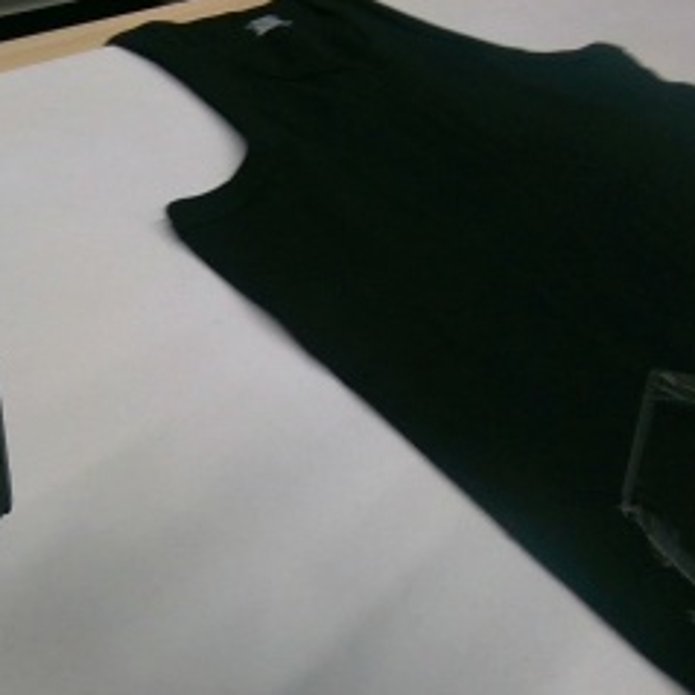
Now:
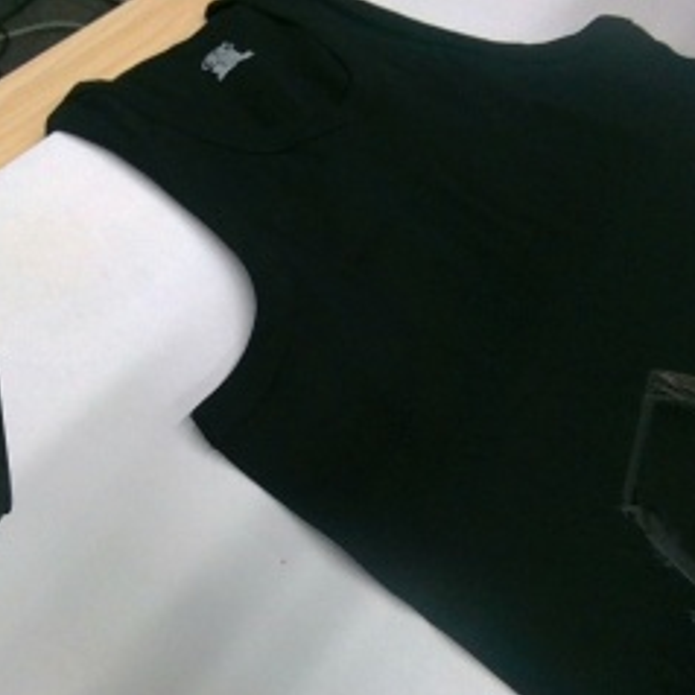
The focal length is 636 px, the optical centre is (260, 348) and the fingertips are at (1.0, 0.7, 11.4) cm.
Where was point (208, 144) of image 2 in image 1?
[238, 66]
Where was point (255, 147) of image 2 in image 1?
[276, 73]
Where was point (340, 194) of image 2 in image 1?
[340, 108]
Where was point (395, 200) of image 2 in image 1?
[387, 119]
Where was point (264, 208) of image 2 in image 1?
[272, 106]
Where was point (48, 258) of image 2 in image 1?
[78, 112]
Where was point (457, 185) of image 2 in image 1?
[444, 119]
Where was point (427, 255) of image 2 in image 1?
[406, 154]
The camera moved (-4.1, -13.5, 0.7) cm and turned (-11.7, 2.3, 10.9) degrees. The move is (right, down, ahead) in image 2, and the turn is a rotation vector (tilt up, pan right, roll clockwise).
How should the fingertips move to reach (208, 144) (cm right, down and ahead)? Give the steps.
Same point in image 1: (238, 66)
Lens distortion: small
Corrected for the turn = (238, 66) rotated by (11.7, -2.3, -10.9) degrees = (135, -95)
Parallax in y = -95 - 144 = -239 px
Pixels from centre = -95 - 348 = -443 px
Depth = (focal length × move down - pixels from centre × move ahead) / parallax = (636 × (-13.5) - (-443) × 0.7) / (-239) = (-8586 - (-310.1)) / (-239) = -8275.9 / (-239) = 34.6 cm
Right of the camera = (x - centre x) × depth / focal length = (208 - 260) × 34.6 / 636 = -2.8 cm
Down from the camera = (y - centre y) × depth / focal length = (144 - 348) × 34.6 / 636 = -11.1 cm
From the fingertips = (right, down, depth) - fingertips = (-2.8, -11.1, 34.6) - (1.0, 0.7, 11.4) = (-3.8, -11.8, 23.2) cm
If I closed now, would that point be between the fingertips? no
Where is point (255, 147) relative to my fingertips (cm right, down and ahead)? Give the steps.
Same point in image 1: (276, 73)
Lens distortion: small
Corrected for the turn = (276, 73) rotated by (11.7, -2.3, -10.9) degrees = (179, -94)
Parallax in y = -94 - 147 = -241 px
Pixels from centre = -94 - 348 = -442 px
Depth = (focal length × move down - pixels from centre × move ahead) / parallax = (636 × (-13.5) - (-442) × 0.7) / (-241) = (-8586 - (-309.4)) / (-241) = -8276.6 / (-241) = 34.3 cm
Right of the camera = (x - centre x) × depth / focal length = (255 - 260) × 34.3 / 636 = -0.3 cm
Down from the camera = (y - centre y) × depth / focal length = (147 - 348) × 34.3 / 636 = -10.8 cm
From the fingertips = (right, down, depth) - fingertips = (-0.3, -10.8, 34.3) - (1.0, 0.7, 11.4) = (-1.3, -11.5, 22.9) cm
If I closed now, would that point be between the fingertips? no
